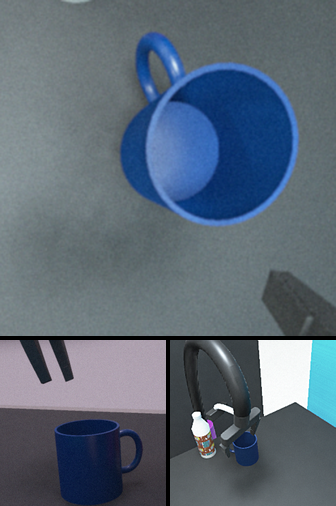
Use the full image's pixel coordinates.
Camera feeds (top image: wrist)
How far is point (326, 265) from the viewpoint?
32.8cm

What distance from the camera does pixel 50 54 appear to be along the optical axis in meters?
0.243

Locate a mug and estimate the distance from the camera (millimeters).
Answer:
[208, 139], 282 millimeters

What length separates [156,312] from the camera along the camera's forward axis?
0.274m

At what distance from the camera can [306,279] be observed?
322 mm

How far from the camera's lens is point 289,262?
316 millimetres

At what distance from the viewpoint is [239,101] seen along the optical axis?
8.92 inches
